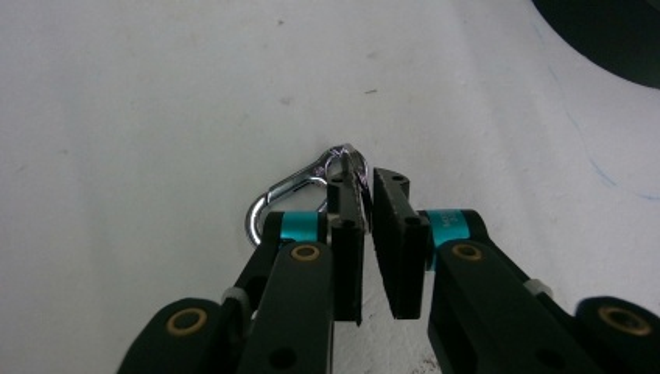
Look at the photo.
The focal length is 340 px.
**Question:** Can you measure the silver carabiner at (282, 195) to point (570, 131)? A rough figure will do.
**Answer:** 117mm

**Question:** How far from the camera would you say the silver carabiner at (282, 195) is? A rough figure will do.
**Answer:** 119mm

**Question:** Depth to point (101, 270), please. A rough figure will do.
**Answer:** 114mm

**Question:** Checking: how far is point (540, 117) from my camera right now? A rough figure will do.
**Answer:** 134mm

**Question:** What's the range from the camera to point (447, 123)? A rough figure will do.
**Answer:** 131mm

